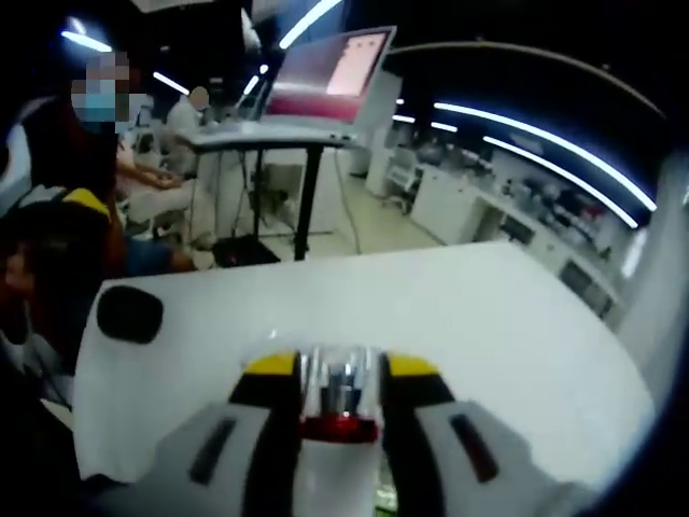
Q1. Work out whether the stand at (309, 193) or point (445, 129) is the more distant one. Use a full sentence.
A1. For the stand at (309, 193) versus point (445, 129), the deeper object is point (445, 129).

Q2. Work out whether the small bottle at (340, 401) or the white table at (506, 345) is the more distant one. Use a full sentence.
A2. For the small bottle at (340, 401) versus the white table at (506, 345), the deeper object is the white table.

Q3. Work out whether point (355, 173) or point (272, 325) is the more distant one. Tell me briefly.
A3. For point (355, 173) versus point (272, 325), the deeper object is point (355, 173).

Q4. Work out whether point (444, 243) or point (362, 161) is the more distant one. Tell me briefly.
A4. For point (444, 243) versus point (362, 161), the deeper object is point (362, 161).

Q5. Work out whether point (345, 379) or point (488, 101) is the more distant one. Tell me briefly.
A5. For point (345, 379) versus point (488, 101), the deeper object is point (488, 101).

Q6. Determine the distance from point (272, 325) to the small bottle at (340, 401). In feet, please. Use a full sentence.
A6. In the real scene, point (272, 325) and the small bottle at (340, 401) are separated by 0.5 feet, point to point.

